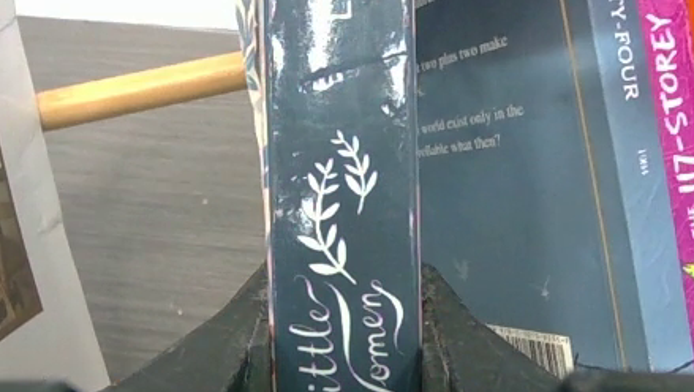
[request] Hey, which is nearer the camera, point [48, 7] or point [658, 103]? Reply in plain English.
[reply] It looks like point [658, 103] is nearer.
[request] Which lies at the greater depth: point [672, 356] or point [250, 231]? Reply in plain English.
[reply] Point [250, 231], it's more distant.
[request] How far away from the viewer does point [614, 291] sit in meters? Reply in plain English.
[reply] Looks like 0.160 m.
